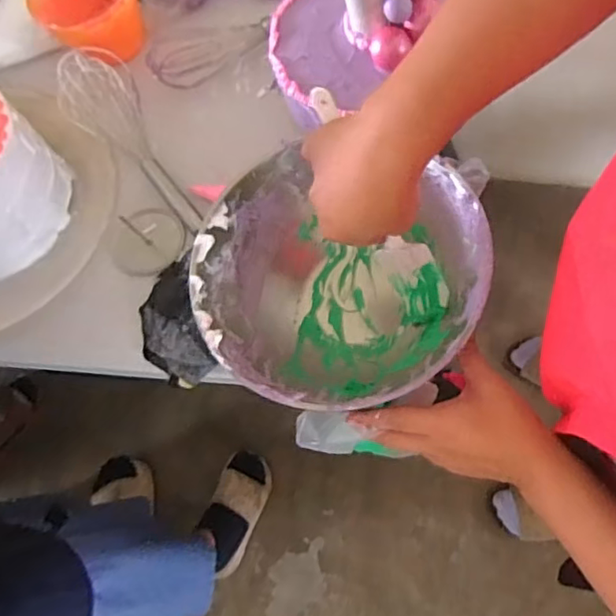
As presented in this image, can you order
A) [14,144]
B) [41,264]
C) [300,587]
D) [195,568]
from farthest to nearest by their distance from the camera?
[300,587] > [195,568] > [41,264] > [14,144]

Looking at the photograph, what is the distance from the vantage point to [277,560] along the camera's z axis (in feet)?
4.014

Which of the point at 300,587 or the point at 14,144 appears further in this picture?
the point at 300,587

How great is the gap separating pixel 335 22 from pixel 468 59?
0.312 m

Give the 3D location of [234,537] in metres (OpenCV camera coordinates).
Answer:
(-0.122, 0.434, 1.180)

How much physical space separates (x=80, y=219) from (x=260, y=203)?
0.220 meters

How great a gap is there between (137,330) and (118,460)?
0.841 meters

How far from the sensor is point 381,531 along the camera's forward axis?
1210 millimetres

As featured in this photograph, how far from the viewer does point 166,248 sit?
64.9 cm

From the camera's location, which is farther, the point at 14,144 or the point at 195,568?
the point at 195,568

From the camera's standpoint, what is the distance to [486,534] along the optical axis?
1.165 meters

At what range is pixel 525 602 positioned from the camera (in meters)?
1.098

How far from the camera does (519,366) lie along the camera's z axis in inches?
46.98

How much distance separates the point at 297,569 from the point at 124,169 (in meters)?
0.873

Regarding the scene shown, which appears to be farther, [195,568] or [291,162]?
[195,568]

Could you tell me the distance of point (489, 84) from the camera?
12.46 inches

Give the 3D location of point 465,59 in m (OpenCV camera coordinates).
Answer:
(0.087, -0.136, 0.305)

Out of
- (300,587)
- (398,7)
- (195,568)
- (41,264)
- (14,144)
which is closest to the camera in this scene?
(398,7)

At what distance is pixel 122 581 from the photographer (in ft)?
2.609

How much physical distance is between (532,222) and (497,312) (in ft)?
0.758

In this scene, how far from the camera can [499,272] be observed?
1.200 m

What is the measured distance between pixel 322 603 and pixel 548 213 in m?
0.950

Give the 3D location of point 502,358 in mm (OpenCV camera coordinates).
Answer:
(438, 109, 1236)
